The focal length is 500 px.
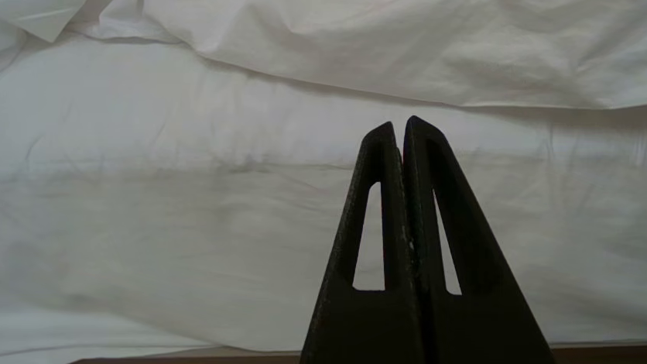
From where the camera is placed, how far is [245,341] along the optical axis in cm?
50.7

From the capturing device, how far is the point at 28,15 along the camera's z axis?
437 millimetres

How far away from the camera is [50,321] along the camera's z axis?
521 mm

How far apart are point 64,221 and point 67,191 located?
0.033 m

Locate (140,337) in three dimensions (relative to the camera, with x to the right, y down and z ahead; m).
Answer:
(-0.182, 0.155, 0.523)

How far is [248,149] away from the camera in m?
0.407

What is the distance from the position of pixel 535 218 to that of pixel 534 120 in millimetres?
83

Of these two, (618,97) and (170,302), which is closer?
(618,97)

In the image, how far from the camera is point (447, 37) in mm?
371

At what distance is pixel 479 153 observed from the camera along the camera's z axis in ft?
1.284

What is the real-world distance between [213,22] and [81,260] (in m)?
0.245

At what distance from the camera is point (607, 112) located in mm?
384

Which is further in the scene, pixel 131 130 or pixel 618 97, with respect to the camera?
pixel 131 130

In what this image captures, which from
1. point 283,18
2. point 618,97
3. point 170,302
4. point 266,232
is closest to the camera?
point 618,97

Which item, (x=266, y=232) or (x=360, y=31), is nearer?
(x=360, y=31)

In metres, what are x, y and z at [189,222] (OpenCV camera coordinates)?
(-0.114, 0.034, 0.443)

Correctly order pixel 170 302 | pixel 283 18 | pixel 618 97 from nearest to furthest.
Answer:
pixel 618 97 → pixel 283 18 → pixel 170 302

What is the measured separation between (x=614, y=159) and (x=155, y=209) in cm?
37.8

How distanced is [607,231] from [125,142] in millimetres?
405

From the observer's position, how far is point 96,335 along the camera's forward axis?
1.715 feet

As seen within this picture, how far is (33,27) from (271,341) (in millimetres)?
356

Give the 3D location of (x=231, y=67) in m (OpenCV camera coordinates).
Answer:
(-0.079, -0.099, 0.437)

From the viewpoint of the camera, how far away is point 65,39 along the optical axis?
476 mm
